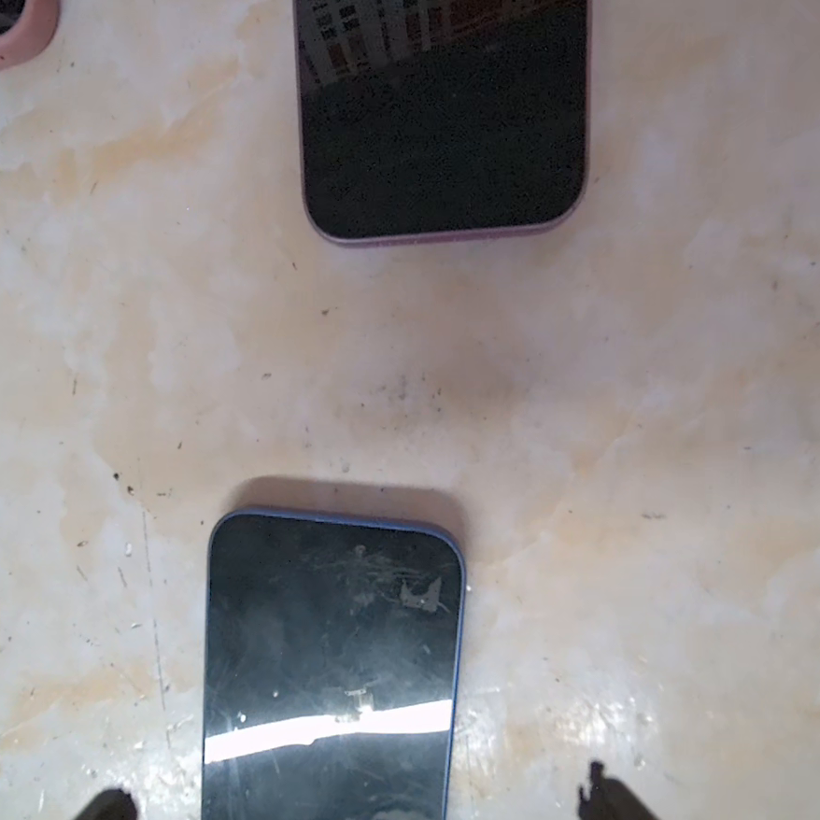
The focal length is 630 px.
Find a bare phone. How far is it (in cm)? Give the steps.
Position in the image: (443, 23)
Edges: (299, 88), (586, 88)
Apparent span = 586 - 299 = 287 px
Physical span ~ 7.0 cm
Distance from the camera = focal length * physical span / apparent span = 630 * 7.0 / 287 = 15.4 cm
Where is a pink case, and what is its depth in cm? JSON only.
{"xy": [25, 39], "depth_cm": 16.5}
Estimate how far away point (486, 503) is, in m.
0.170
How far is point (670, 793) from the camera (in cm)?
17.2
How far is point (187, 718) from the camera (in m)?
0.190
